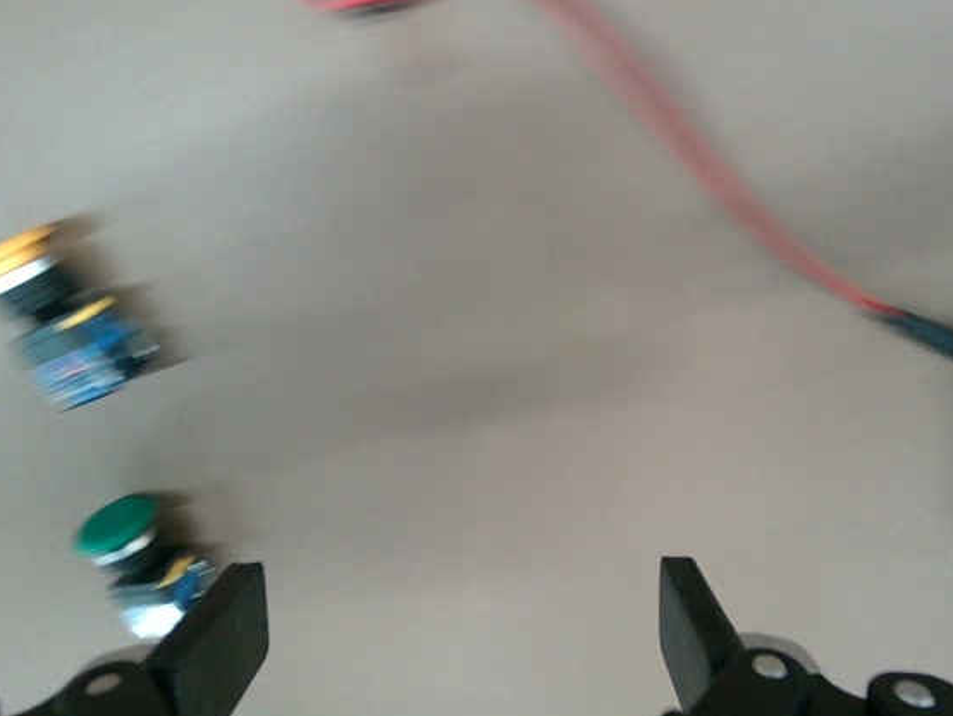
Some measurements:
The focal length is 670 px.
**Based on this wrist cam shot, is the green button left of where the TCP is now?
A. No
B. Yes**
B.

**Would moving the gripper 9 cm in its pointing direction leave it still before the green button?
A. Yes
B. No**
A.

